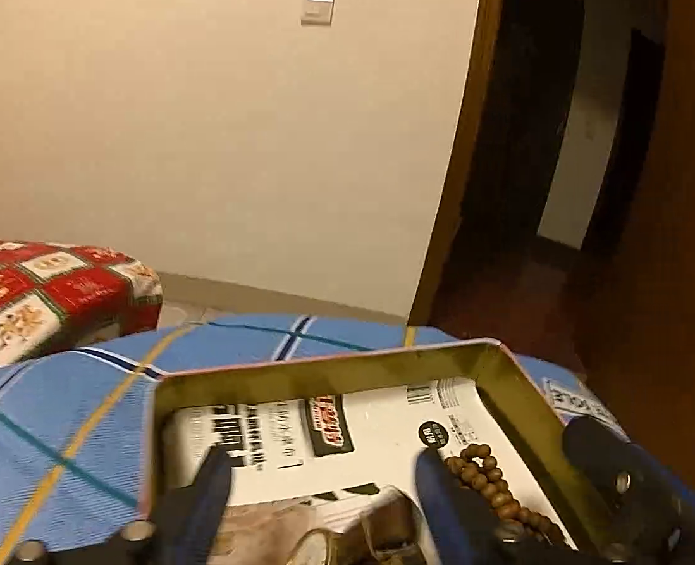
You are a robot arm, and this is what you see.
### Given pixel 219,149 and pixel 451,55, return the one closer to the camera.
Pixel 451,55

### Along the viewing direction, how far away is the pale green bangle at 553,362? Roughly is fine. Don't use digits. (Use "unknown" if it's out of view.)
unknown

